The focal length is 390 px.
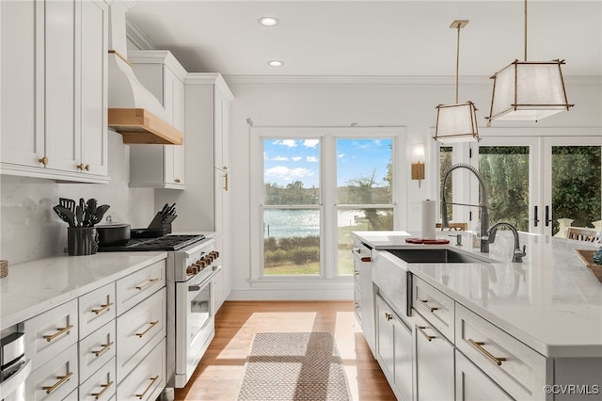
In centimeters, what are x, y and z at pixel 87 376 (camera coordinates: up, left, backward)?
(-66, 81, -148)

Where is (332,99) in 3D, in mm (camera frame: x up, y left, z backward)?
(1258, -392, -4883)

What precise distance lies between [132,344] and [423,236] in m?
1.91

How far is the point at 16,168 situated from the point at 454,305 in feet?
5.70

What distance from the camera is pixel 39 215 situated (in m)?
2.18

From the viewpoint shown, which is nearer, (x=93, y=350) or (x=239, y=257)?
(x=93, y=350)

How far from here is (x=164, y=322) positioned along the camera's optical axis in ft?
7.73

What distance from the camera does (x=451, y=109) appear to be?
3066mm

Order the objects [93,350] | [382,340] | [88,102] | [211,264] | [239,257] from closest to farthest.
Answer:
[93,350] < [88,102] < [382,340] < [211,264] < [239,257]

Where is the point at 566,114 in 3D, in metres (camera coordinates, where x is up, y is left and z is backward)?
(1.09, -3.36, -4.96)

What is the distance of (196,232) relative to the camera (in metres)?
3.85

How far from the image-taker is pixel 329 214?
4.94m

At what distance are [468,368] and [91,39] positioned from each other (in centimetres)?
237

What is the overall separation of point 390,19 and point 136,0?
6.38ft

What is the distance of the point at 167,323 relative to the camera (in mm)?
2398

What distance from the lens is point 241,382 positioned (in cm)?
265

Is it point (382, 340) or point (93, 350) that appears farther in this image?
point (382, 340)

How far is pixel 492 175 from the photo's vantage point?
197 inches

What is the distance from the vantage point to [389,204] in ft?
16.4

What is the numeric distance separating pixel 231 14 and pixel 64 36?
1562mm

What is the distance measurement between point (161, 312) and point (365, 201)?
3237 millimetres

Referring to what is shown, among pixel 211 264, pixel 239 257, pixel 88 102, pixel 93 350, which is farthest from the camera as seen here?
pixel 239 257

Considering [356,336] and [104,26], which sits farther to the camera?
[356,336]
